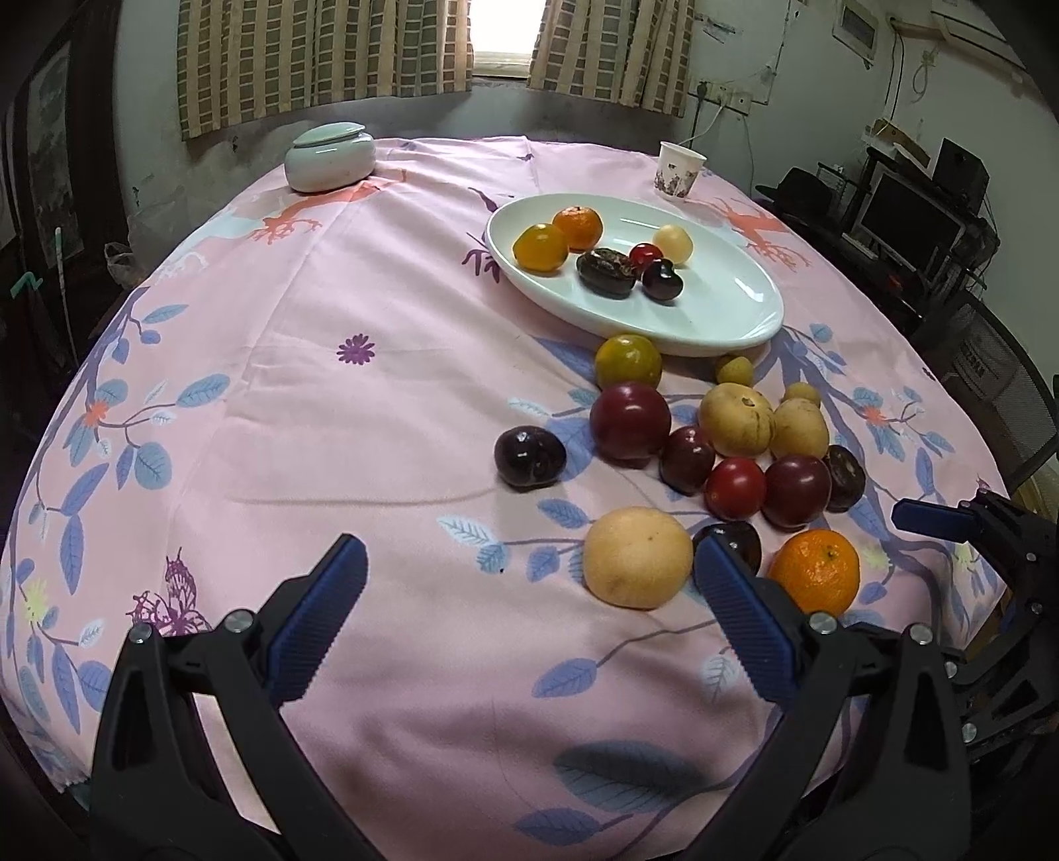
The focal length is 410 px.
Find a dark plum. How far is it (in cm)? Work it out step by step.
Location: (530, 457)
Edge pixels: (495, 465), (565, 449)
Span in pixels = sqrt((565 - 495)^2 + (465 - 449)^2) = 72 px
Actual span: about 3.3 cm
Distance = focal length * actual span / span in pixels = 410 * 3.3 / 72 = 18.8 cm
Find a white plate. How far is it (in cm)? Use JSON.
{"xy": [735, 312], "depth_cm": 30.9}
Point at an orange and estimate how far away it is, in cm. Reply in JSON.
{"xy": [815, 571], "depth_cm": 13.2}
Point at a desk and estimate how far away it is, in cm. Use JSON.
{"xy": [298, 318], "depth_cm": 25.3}
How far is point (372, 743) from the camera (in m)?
0.10
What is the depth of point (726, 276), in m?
0.34
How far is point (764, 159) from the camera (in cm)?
108.4
